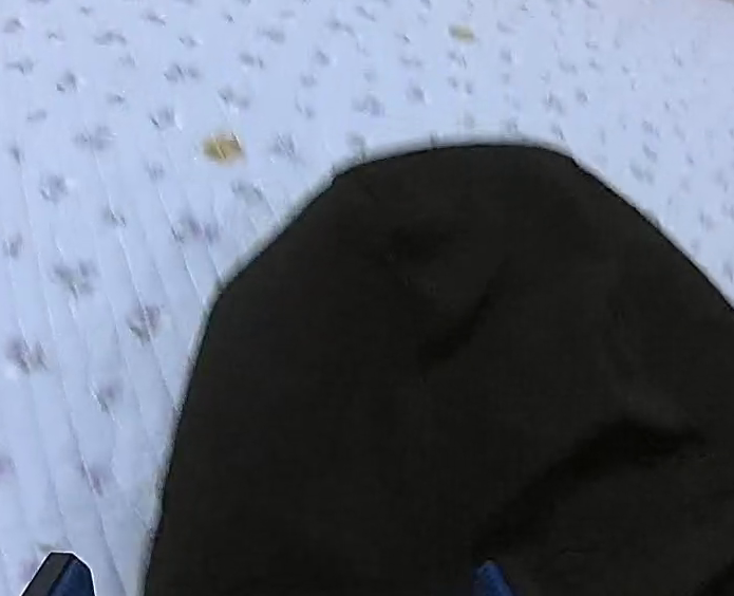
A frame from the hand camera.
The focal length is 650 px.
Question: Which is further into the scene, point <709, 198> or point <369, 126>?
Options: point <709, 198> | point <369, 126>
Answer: point <709, 198>

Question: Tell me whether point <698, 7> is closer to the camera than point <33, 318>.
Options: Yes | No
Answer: No

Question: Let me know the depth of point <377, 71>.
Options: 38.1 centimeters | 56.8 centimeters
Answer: 38.1 centimeters

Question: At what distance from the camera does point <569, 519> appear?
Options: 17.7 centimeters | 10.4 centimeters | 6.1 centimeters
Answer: 17.7 centimeters

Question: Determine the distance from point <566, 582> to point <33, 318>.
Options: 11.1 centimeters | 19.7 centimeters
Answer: 19.7 centimeters

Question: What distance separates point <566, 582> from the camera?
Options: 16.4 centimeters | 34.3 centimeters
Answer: 16.4 centimeters

